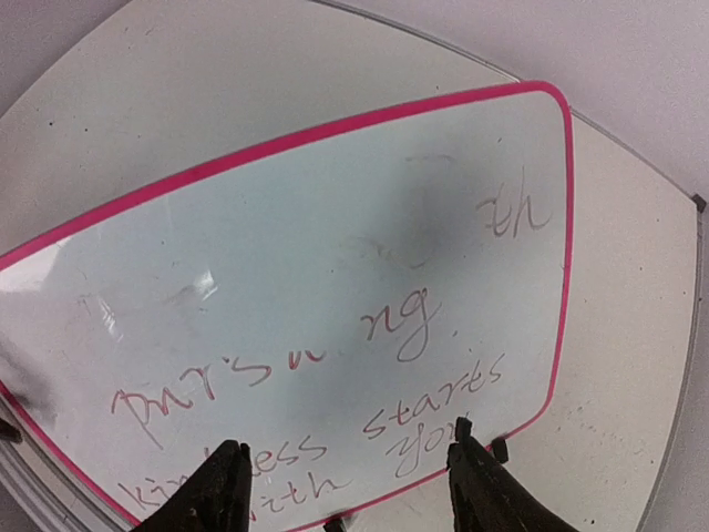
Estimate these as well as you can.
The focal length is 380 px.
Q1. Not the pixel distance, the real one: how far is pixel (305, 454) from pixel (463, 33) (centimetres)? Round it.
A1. 60 centimetres

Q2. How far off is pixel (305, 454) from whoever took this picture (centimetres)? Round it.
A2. 22 centimetres

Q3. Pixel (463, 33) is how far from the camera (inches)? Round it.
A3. 20 inches

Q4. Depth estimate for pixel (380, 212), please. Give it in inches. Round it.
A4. 7 inches

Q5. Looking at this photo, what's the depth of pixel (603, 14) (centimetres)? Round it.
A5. 35 centimetres

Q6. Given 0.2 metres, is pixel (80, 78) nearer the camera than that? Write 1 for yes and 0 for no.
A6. 0

